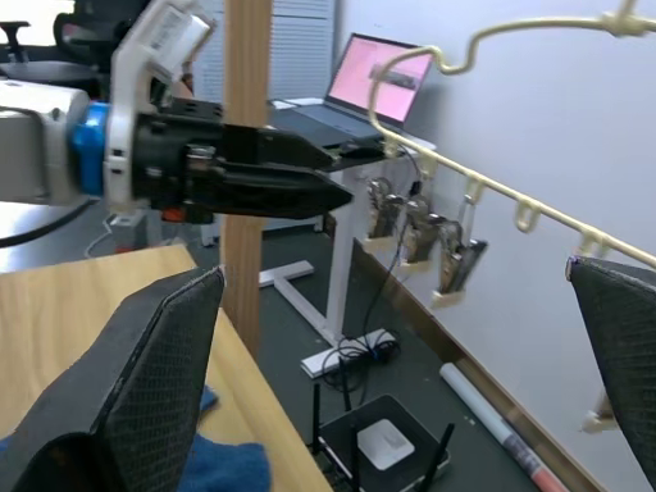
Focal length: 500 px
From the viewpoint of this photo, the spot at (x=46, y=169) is 237 mm away.
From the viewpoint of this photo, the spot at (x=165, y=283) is 90 mm away.
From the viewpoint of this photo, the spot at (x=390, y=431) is 1156 mm away.
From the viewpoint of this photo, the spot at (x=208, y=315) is 97 mm away.
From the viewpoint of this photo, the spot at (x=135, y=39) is 230 mm away.
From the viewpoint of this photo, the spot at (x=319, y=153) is 281 mm away.
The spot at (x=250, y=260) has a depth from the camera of 574 mm.
